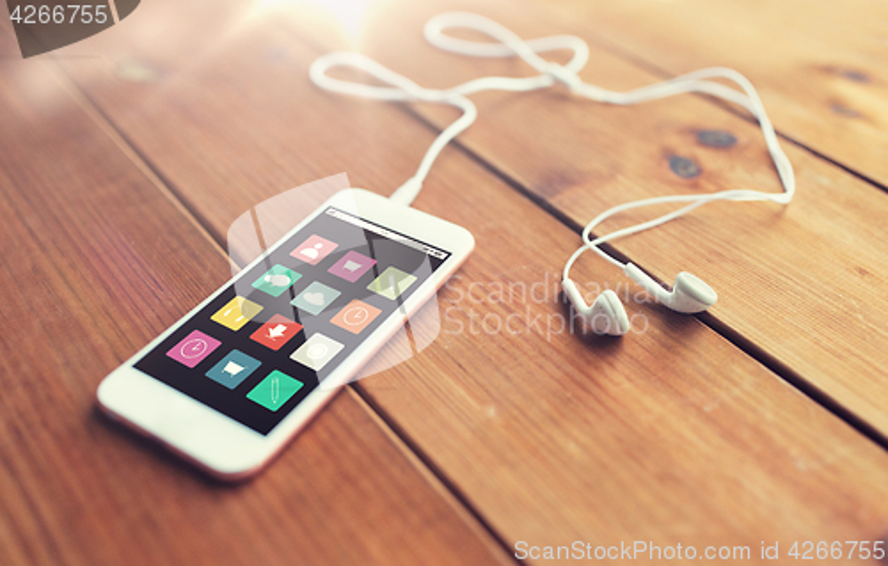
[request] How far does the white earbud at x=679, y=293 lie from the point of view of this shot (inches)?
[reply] About 9.5 in
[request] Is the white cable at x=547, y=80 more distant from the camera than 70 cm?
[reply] No
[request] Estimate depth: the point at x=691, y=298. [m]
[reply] About 0.238 m
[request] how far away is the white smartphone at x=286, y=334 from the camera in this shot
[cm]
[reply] About 23.4 cm
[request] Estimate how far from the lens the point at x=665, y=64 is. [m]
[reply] About 0.376 m
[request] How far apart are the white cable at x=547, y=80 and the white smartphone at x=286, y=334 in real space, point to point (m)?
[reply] About 0.204 m
